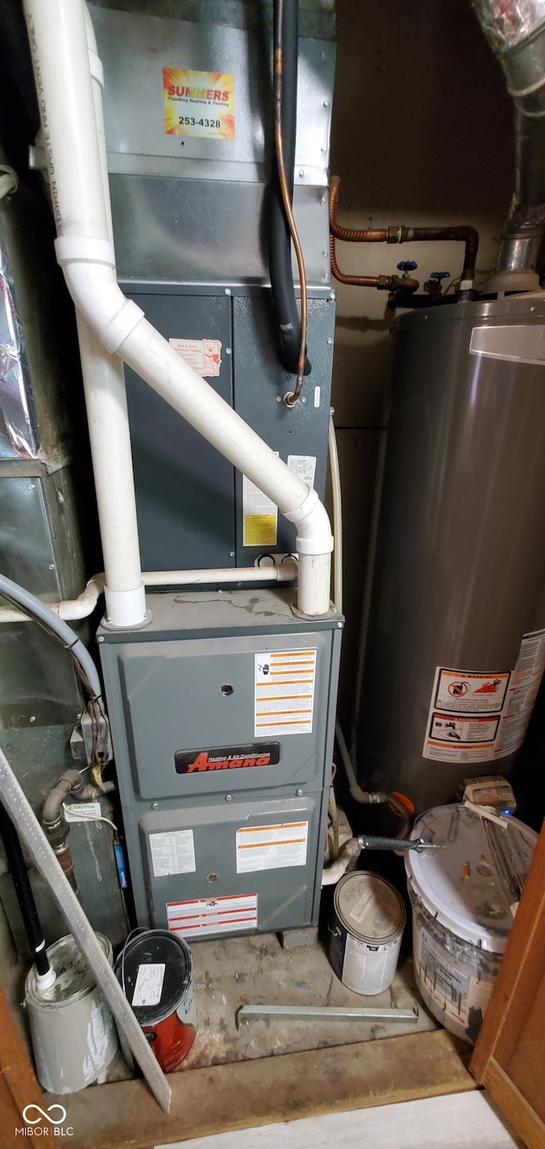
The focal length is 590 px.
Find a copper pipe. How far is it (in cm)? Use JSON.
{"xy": [398, 238], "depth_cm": 122.9}
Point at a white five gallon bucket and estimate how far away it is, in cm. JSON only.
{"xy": [465, 908], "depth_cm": 104.1}
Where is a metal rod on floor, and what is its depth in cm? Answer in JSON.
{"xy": [324, 1013], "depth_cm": 111.8}
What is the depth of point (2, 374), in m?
0.827
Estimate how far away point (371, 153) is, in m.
1.294
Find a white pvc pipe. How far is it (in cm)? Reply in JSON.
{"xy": [108, 426], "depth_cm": 82.7}
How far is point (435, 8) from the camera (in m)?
1.199
